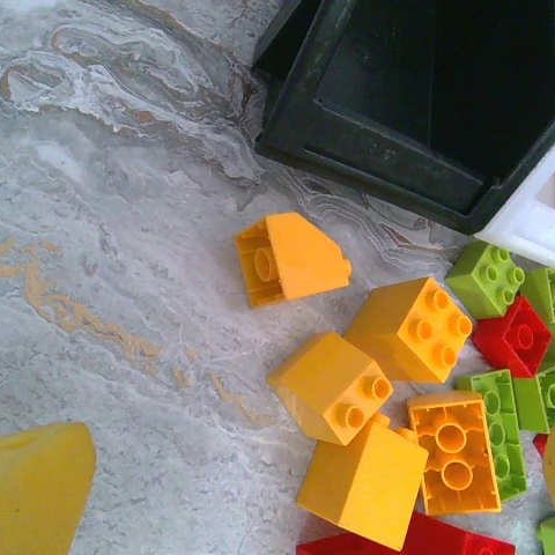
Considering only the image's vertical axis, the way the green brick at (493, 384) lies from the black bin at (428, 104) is down.
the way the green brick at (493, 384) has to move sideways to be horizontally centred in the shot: left.
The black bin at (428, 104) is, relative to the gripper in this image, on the right.
